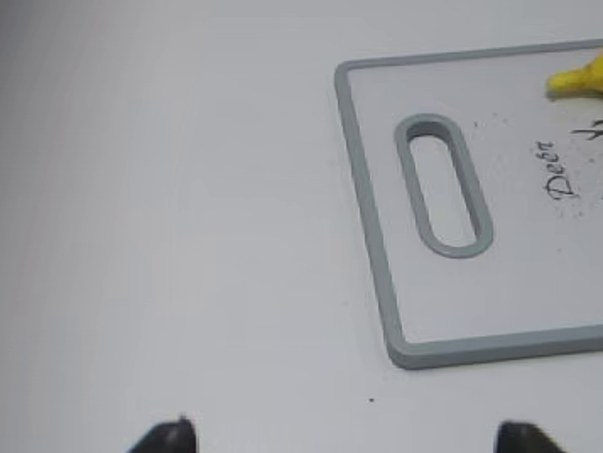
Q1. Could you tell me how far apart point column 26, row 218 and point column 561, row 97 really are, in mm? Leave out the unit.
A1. 316

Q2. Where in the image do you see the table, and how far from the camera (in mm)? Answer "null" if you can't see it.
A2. column 39, row 137, 496 millimetres

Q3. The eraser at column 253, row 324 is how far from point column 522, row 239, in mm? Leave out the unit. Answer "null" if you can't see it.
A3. null

